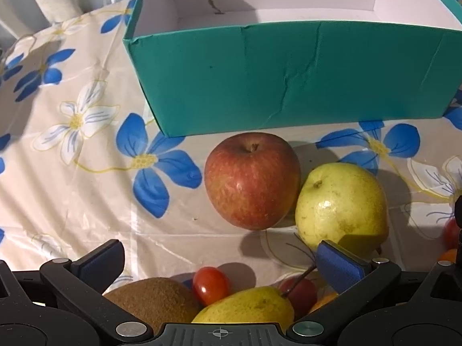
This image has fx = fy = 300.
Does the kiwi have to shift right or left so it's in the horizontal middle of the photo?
right
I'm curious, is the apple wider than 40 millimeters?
yes
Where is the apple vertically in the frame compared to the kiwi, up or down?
up
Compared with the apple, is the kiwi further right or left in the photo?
left
